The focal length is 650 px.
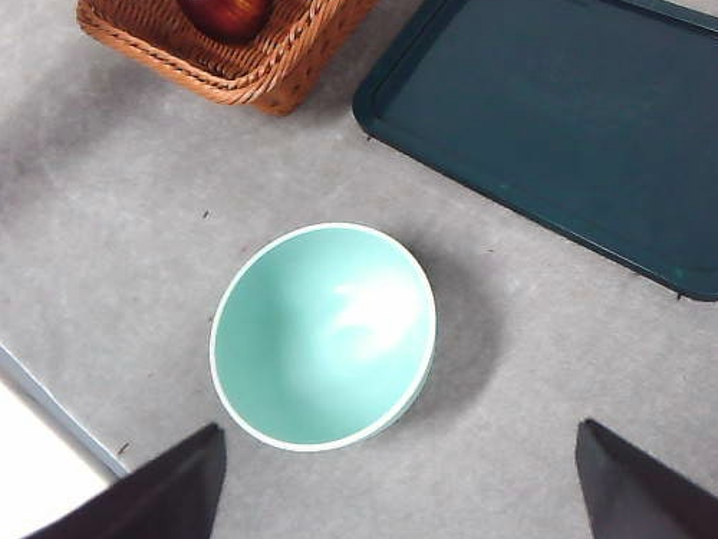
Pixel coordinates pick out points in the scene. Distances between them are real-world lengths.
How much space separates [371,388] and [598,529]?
0.831ft

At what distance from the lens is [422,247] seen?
39.0 centimetres

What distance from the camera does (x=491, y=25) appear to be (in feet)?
1.425

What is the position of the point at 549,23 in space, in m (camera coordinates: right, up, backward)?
(0.124, 0.160, -0.421)

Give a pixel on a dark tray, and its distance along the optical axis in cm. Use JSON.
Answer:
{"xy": [605, 117], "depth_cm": 38.2}

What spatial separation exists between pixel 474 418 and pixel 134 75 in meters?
0.378

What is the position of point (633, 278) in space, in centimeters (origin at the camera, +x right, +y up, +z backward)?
(14.9, -0.5, -34.3)

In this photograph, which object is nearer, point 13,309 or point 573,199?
point 573,199

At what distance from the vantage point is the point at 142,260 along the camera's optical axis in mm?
450

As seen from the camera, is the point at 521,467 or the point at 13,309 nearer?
the point at 521,467

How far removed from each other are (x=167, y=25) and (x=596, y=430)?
0.493 metres

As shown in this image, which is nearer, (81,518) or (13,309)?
(81,518)

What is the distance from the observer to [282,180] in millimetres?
441

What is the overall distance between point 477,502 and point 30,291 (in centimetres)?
33.8

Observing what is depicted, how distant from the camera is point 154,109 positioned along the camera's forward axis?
50.3 cm

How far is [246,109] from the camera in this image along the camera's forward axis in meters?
0.476

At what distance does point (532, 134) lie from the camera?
39.3 centimetres

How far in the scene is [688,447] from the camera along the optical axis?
303 millimetres
